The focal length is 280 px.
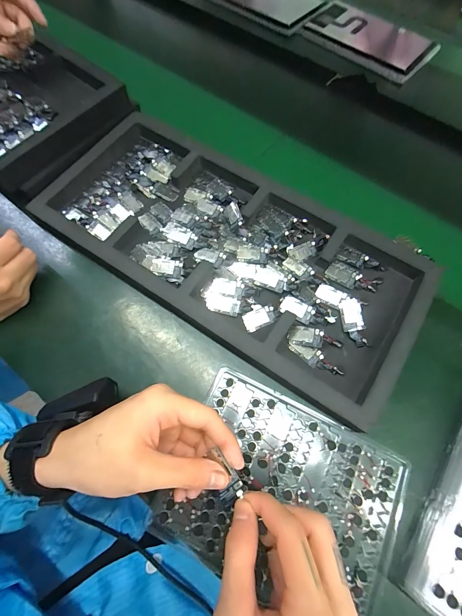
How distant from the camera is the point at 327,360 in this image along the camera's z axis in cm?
31.6

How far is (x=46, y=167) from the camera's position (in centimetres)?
37.5

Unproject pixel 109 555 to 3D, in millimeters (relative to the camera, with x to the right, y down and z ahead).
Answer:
(-139, 282, 319)

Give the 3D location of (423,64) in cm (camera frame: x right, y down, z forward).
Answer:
(40.1, -50.7, 58.3)

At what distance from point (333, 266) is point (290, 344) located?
11.7 cm

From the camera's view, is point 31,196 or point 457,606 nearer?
point 457,606

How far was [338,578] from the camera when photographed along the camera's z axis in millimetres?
170

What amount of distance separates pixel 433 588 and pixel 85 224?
51.9 centimetres

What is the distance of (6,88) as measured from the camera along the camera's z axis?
1.381 feet

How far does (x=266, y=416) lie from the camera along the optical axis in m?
0.305

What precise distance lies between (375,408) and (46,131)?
0.532 m

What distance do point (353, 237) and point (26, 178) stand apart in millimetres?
427

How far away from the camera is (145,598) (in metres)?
0.311

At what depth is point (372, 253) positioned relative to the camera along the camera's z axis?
356 millimetres

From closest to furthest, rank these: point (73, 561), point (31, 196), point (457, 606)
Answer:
point (457, 606)
point (73, 561)
point (31, 196)

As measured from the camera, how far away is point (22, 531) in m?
0.317

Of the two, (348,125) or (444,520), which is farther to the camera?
(348,125)

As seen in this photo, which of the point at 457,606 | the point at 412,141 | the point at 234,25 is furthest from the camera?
the point at 234,25

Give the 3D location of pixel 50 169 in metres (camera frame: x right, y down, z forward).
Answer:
(-0.243, -0.187, 0.377)

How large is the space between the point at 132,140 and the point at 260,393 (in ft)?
1.317

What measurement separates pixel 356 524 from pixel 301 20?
910mm

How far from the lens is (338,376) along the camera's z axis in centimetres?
31.0
